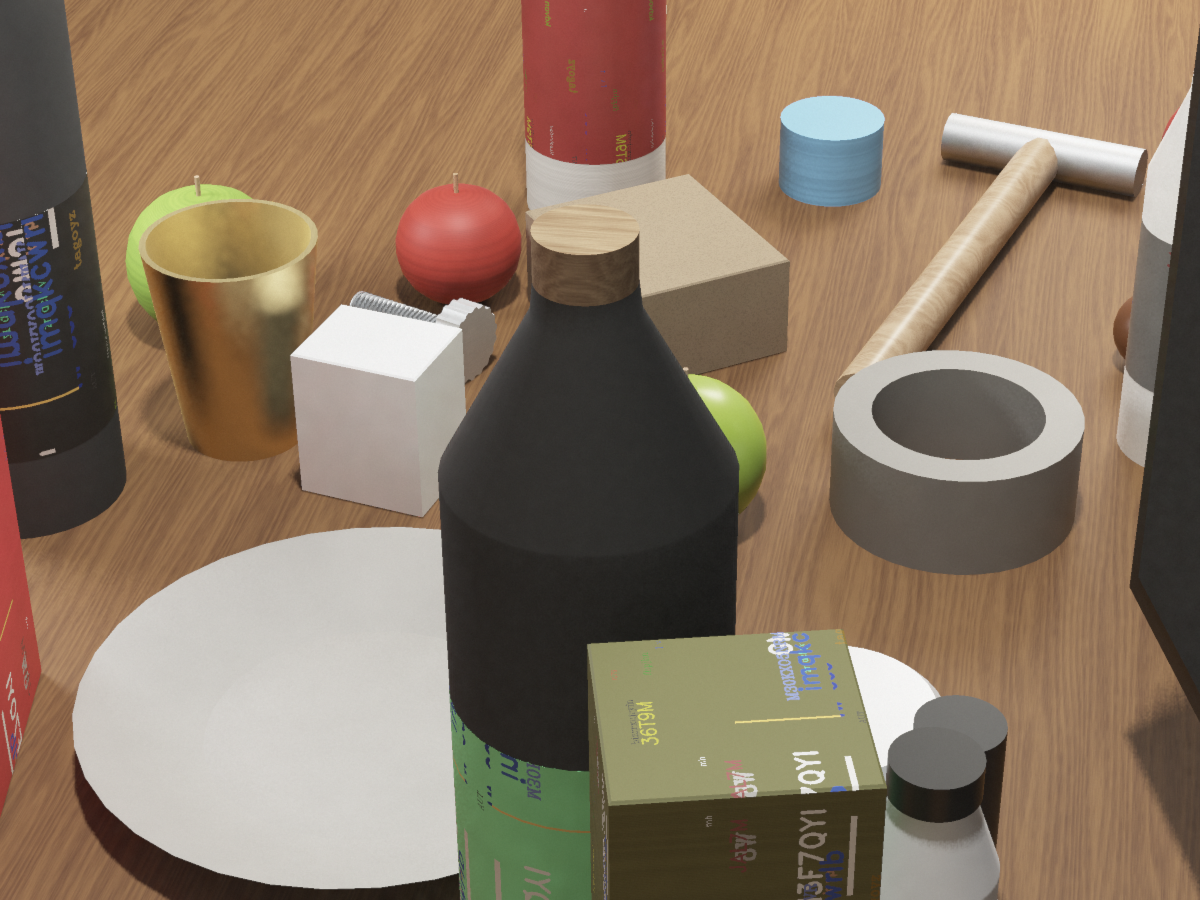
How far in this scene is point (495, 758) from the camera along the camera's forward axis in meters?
0.758

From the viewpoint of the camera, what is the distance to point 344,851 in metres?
0.938

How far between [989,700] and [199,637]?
12.67 inches

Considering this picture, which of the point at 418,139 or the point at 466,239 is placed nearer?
the point at 466,239

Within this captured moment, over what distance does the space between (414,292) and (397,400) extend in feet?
0.700

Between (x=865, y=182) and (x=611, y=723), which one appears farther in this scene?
(x=865, y=182)

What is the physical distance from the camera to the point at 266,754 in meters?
0.992

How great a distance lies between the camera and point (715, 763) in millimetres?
633

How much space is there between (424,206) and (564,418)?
23.07 inches

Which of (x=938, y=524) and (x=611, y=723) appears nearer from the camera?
(x=611, y=723)

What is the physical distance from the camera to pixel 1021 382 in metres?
1.137

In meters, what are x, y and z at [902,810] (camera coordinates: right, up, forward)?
(0.092, -0.110, 0.774)

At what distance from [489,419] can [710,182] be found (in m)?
0.715

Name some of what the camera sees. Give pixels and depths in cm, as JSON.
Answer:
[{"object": "cylinder", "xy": [831, 151], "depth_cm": 136.9}, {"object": "plate", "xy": [285, 714], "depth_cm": 101.3}]

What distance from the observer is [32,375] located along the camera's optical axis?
1.085 metres

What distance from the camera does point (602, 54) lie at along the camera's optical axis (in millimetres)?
1310

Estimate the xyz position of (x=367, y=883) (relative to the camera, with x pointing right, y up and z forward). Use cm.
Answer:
(-8.2, -15.3, 90.0)

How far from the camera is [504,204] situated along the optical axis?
1.285 meters
